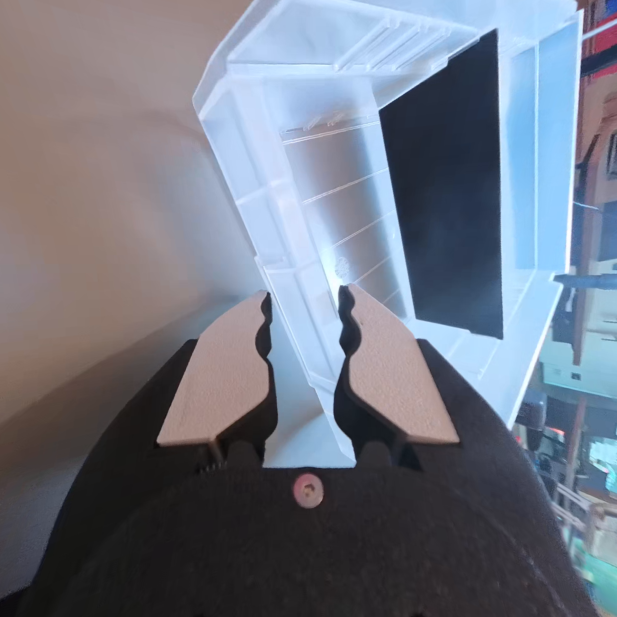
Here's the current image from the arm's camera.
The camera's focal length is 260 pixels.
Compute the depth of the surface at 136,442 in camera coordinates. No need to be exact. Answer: 6 cm
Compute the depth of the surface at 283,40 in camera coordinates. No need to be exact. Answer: 9 cm
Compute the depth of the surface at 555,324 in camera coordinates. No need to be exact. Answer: 161 cm
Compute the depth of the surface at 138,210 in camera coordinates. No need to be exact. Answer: 11 cm
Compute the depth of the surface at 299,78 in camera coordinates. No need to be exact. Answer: 11 cm
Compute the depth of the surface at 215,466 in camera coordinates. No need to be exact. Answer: 7 cm
